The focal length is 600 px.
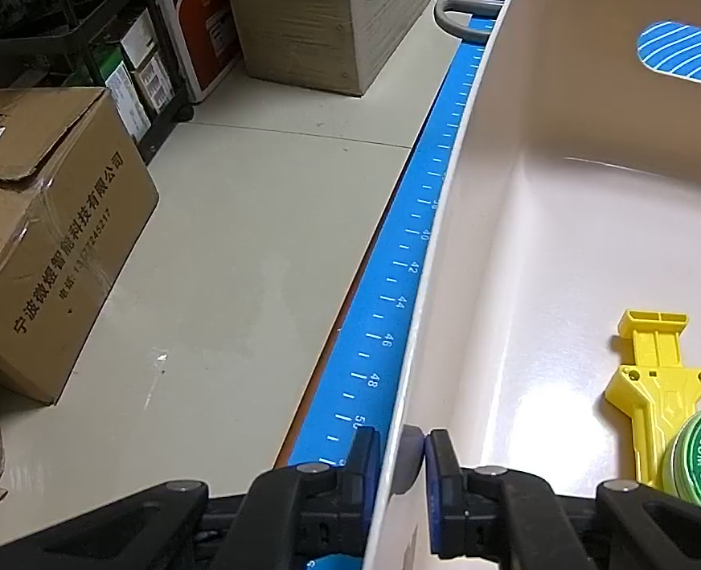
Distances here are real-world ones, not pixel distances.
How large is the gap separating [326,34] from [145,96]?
0.32 metres

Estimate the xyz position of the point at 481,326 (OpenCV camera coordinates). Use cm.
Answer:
(5.4, 1.7, 24.5)

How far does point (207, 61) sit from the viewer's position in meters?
1.05

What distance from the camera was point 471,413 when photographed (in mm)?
227

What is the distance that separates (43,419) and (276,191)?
498 millimetres

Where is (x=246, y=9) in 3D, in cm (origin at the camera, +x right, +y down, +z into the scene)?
(-19.0, -48.2, 96.7)

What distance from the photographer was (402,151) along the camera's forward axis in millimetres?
958

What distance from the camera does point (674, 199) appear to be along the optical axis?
0.29 m

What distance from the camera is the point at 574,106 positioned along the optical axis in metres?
0.28

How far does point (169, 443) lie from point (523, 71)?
0.64 metres

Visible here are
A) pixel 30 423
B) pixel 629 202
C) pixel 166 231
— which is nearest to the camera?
pixel 629 202

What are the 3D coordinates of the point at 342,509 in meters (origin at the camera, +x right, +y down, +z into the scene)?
(-0.002, 0.041, 0.106)

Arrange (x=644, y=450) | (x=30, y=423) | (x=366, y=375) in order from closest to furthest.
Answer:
(x=644, y=450) < (x=366, y=375) < (x=30, y=423)

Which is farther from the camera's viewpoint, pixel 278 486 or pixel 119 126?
pixel 119 126

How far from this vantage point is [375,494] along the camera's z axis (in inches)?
4.50

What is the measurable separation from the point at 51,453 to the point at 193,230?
0.40 meters

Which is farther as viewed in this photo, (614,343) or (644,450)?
(614,343)

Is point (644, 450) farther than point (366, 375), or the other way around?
point (366, 375)

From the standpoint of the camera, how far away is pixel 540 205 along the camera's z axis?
0.29m

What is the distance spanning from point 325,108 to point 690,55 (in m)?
0.76

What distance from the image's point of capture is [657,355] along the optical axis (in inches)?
8.64

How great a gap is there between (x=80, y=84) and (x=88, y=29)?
9.7 cm

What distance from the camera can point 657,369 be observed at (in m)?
0.21
